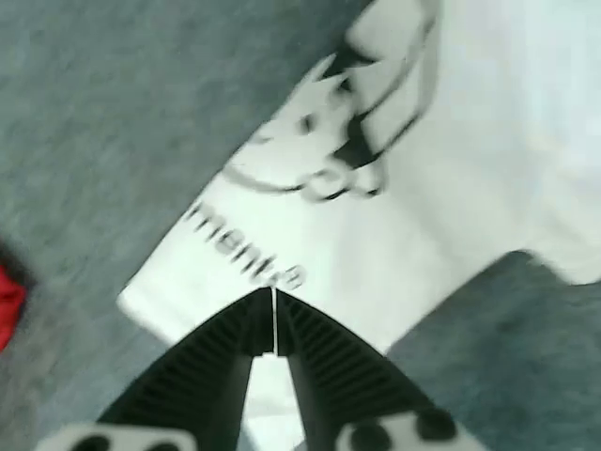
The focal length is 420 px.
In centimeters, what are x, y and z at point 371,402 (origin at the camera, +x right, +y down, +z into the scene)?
(1.4, 3.5, 8.5)

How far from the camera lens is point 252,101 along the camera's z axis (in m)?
0.252

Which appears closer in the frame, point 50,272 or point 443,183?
point 443,183

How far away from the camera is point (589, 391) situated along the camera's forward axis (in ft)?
0.778

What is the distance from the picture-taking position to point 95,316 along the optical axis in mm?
280

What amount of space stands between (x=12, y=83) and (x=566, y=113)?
1.094 ft

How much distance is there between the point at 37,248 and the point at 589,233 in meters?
0.336

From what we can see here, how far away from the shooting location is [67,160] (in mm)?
273

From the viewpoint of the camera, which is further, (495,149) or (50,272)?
(50,272)

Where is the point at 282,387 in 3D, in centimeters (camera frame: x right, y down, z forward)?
(-1.0, 10.0, 26.4)

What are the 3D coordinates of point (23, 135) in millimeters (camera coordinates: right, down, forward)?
(-179, -59, 277)

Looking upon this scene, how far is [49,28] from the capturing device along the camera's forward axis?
0.266m

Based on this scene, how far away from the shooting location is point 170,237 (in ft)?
0.879

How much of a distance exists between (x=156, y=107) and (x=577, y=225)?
9.91 inches

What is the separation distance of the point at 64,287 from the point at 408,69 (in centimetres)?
25.5

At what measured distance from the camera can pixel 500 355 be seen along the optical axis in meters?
0.245

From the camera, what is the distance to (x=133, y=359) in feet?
0.917

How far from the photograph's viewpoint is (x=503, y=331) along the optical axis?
24.4 cm

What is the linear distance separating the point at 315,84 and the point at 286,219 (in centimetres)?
8.1

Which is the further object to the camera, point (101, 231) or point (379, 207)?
point (101, 231)

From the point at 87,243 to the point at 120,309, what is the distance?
4.8 cm
